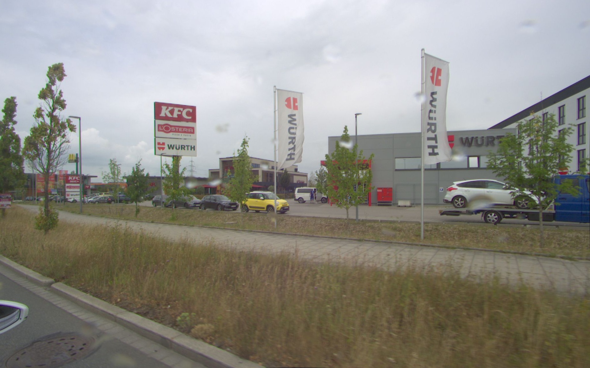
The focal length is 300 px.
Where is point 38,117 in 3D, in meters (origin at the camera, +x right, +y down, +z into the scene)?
(-8.16, -2.19, 9.59)

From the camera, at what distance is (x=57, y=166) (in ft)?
32.8

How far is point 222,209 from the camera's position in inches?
1029

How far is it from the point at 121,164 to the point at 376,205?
1077 inches

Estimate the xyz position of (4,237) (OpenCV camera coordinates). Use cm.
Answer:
(-858, 137, 891)

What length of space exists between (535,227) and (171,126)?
6318 centimetres

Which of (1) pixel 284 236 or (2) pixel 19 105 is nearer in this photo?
(1) pixel 284 236

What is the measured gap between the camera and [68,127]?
1020cm

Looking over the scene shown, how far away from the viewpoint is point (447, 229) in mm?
14052

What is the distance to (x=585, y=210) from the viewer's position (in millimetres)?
12611

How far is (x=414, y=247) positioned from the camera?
7173 millimetres

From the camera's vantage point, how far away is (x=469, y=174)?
27.2 m

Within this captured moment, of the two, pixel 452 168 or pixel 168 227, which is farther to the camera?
pixel 452 168

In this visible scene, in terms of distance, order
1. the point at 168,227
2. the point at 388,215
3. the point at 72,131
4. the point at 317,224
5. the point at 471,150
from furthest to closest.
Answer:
1. the point at 471,150
2. the point at 388,215
3. the point at 317,224
4. the point at 168,227
5. the point at 72,131

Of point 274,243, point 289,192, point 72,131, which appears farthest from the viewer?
point 289,192

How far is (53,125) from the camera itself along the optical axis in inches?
391

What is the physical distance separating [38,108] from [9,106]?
43.0 feet

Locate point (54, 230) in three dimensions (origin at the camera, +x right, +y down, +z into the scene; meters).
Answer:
(-7.69, 1.26, 9.62)

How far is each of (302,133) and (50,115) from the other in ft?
32.4

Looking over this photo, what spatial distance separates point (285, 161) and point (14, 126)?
17143mm

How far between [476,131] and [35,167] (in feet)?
99.6

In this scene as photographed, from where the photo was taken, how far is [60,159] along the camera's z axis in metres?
10.1

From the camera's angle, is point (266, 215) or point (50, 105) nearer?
point (50, 105)
